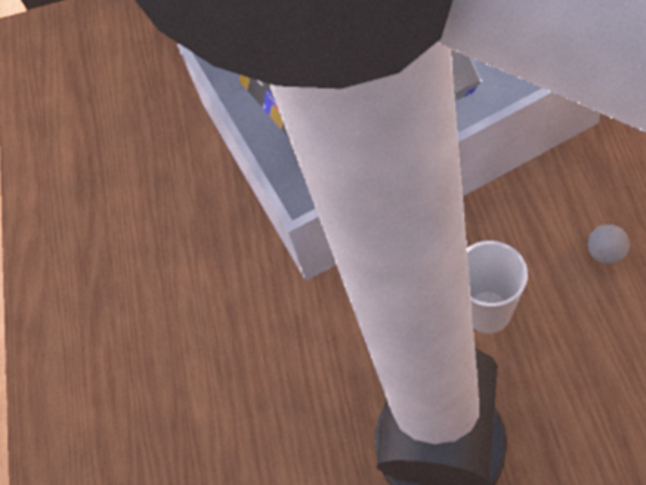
From this vantage point, how far off is the cup seen at (494, 284)? Answer in cm. Answer in JSON. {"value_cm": 95.4}
From this vantage point, how far off is the ball seen at (608, 244)? Answer in cm. Answer in JSON. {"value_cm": 93.7}
From this vantage point, how far off is the surface at (135, 12)? Answer in cm. Answer in JSON. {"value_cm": 124.2}
From this vantage point, how far off is the surface at (484, 96)? Answer in cm. Answer in JSON. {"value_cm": 109.0}
From this vantage point, how far off is the surface at (519, 121)? Answer in cm. Answer in JSON. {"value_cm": 95.7}
From this vantage point, how far off is the surface at (269, 197)? Answer in cm. Answer in JSON. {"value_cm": 92.8}
What's the camera's distance to the surface at (498, 86)? Answer in cm. Answer in JSON. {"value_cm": 109.4}
What distance separates the ball seen at (608, 244) from the cup seen at (494, 284)? Answer in cm. Answer in JSON. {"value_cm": 12.7}
